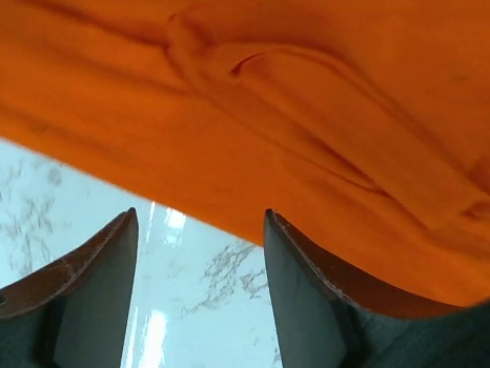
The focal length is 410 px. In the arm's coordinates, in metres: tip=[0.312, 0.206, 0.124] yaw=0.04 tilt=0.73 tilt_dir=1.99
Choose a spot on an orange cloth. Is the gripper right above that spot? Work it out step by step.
Orange cloth: pixel (333, 68)
Where the gripper would land: (256, 165)
Error right in the picture ≈ 0.042 m
Error up in the picture ≈ 0.057 m
Picture right, in the arm's axes = (cos(yaw), sin(yaw)) = (cos(0.04), sin(0.04)) = (0.999, 0.040)
Picture up, in the arm's axes = (-sin(yaw), cos(yaw)) = (-0.040, 0.999)
Move = error right * picture right + error up * picture up = 0.042 * (0.999, 0.040) + 0.057 * (-0.040, 0.999) = (0.040, 0.059) m
New position = tip + move = (0.312, 0.206) + (0.040, 0.059) = (0.352, 0.265) m
Length of the move = sqrt(0.040^2 + 0.059^2) = 0.071 m
Lined up (within 0.02 m)? 0.071 >= 0.02, so no
